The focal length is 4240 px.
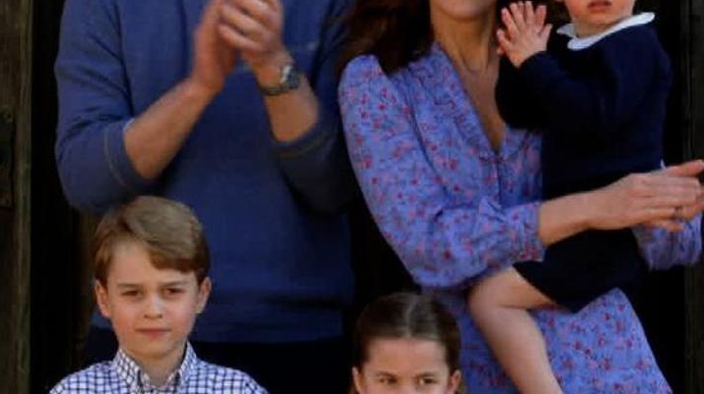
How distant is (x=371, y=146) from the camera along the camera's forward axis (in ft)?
24.5

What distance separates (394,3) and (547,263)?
0.66m

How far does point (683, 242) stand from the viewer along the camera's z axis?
7.70 meters

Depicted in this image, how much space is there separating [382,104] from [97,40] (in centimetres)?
59

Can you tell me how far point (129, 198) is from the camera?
301 inches

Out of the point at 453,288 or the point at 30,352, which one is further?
the point at 30,352

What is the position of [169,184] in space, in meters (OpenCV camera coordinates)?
(-0.33, -0.02, 7.79)

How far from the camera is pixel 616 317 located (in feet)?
24.6

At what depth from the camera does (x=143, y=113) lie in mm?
7597

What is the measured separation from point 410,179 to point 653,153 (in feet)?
1.56

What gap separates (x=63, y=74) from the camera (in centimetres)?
782

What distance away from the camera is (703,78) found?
9224 millimetres

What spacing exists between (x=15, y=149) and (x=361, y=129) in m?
1.87

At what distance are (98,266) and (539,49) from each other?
0.85 metres

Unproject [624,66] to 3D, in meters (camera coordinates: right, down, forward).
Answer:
(0.47, -0.23, 7.39)

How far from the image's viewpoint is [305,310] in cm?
781

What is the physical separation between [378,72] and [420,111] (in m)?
0.10

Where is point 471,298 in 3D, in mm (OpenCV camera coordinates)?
(212, 180, 7521)

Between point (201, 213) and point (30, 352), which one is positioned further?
point (30, 352)

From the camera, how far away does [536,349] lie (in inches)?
289
